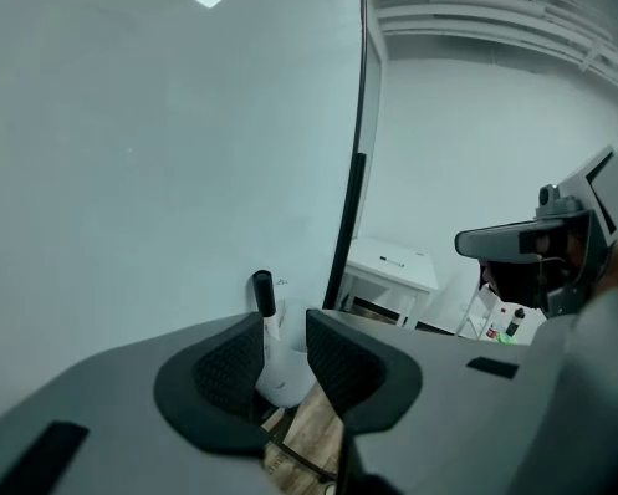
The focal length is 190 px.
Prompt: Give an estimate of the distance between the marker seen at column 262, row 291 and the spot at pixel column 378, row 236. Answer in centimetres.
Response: 174.5 centimetres

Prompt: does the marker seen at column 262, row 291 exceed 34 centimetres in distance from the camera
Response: No

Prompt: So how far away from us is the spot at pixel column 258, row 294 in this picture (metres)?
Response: 0.153 metres

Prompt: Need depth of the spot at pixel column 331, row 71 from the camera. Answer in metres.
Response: 0.168 metres

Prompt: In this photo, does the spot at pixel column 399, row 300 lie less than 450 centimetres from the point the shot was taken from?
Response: Yes

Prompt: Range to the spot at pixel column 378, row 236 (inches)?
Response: 68.8 inches

